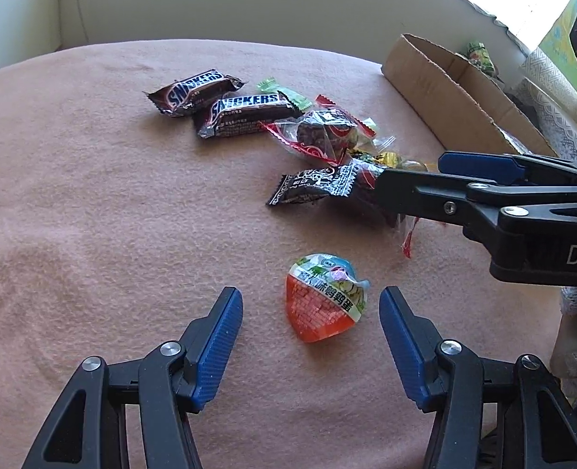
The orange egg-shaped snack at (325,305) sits 4.9 inches from the camera.
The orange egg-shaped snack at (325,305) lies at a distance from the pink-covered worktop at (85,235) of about 5.1 inches.
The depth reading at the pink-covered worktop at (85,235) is 5.0 inches.
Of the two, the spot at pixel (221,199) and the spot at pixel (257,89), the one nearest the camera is the spot at pixel (221,199).
